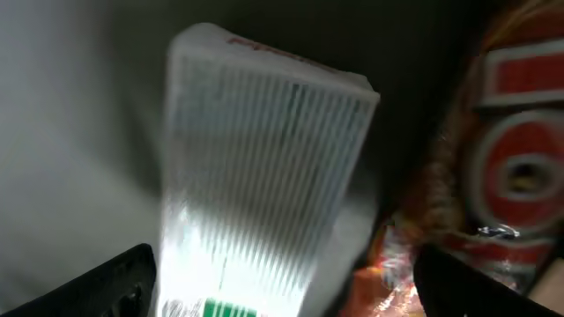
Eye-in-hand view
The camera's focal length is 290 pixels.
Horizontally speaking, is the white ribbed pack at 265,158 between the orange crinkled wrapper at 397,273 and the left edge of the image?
yes
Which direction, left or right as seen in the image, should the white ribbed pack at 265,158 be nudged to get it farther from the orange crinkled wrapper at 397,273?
left
